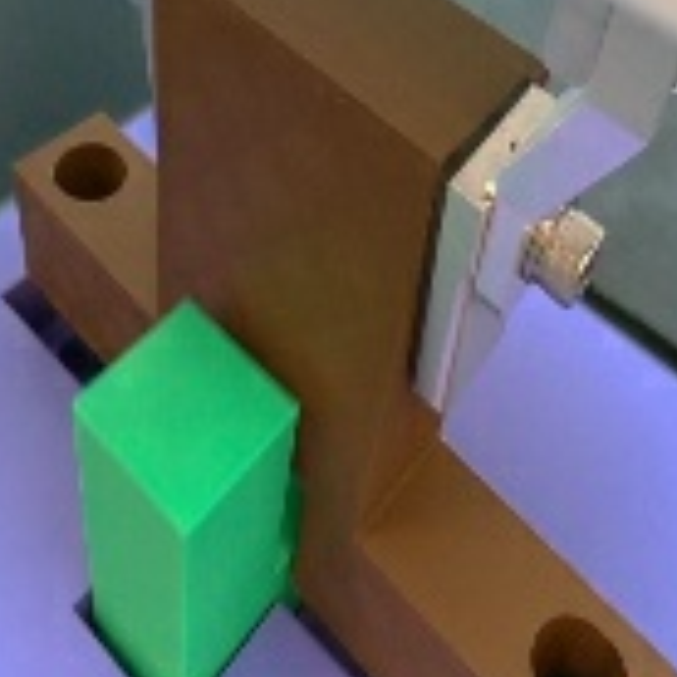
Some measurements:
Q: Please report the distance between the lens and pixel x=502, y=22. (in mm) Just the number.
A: 361
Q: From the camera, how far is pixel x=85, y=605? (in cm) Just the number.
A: 17
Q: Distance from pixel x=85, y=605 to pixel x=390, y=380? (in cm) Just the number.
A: 9
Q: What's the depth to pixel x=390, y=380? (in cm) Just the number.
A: 13
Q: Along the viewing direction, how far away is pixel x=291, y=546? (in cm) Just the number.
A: 17
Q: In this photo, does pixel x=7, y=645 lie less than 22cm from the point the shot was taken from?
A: yes
